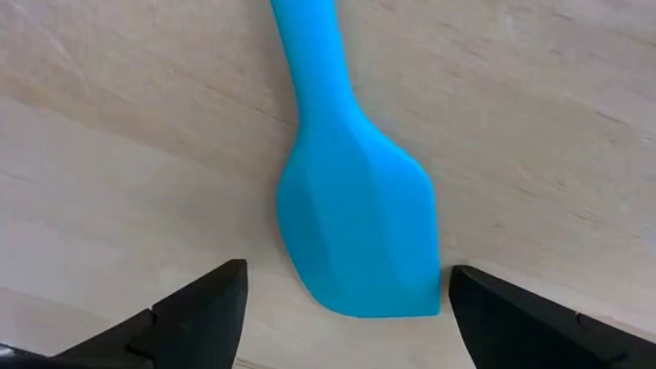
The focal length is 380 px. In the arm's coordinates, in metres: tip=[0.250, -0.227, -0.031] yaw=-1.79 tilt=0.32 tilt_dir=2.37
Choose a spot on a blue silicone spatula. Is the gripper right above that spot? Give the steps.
Blue silicone spatula: at (355, 219)
Going straight down, the gripper lands at: (349, 277)
Error right in the image: about 0.001 m
Error up in the image: about 0.022 m
Image right, in the arm's axes = (cos(yaw), sin(yaw)) = (cos(-1.79), sin(-1.79)) = (-0.217, -0.976)
Image up, in the arm's axes = (-sin(yaw), cos(yaw)) = (0.976, -0.217)
Move = error right * image right + error up * image up = 0.001 * (-0.217, -0.976) + 0.022 * (0.976, -0.217) = (0.021, -0.006) m
Target = tip + move = (0.250, -0.227) + (0.021, -0.006) = (0.271, -0.233) m
Length of the move = sqrt(0.021^2 + (-0.006)^2) = 0.022 m
Lined up (within 0.02 m)? 0.022 >= 0.02, so no
